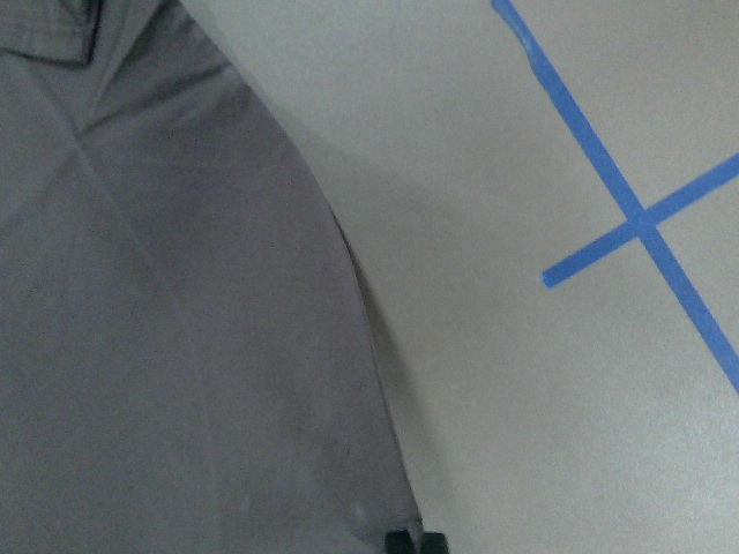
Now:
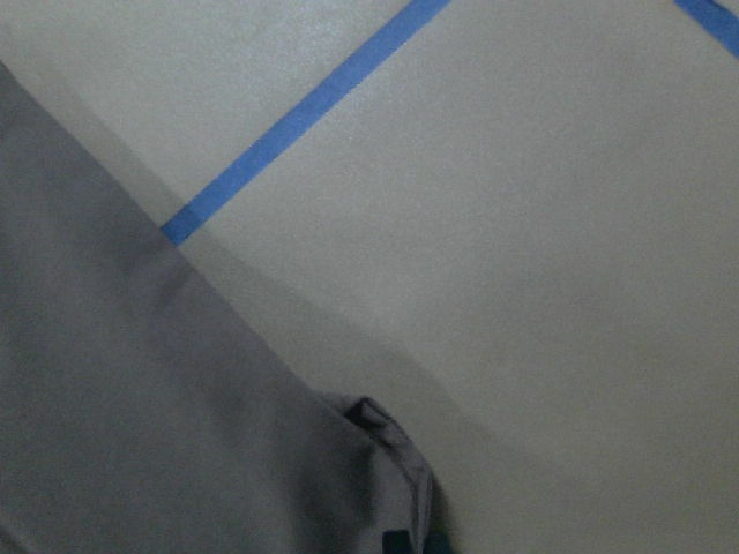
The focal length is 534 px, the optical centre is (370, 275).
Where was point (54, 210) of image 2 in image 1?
out of view
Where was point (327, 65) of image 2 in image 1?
out of view
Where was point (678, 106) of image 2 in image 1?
out of view
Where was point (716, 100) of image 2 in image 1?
out of view
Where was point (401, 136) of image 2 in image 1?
out of view
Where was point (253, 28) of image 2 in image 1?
out of view
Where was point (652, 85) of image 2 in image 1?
out of view
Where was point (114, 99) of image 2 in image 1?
out of view
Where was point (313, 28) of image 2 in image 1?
out of view
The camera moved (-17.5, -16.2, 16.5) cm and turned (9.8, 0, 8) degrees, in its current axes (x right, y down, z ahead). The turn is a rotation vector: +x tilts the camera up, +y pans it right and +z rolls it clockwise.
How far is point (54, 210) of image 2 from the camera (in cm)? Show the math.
Same point in image 1: out of view, so can't triangulate
Estimated depth: about 20.5 cm
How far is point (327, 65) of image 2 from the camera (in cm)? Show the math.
Same point in image 1: out of view, so can't triangulate
Estimated depth: about 19.7 cm
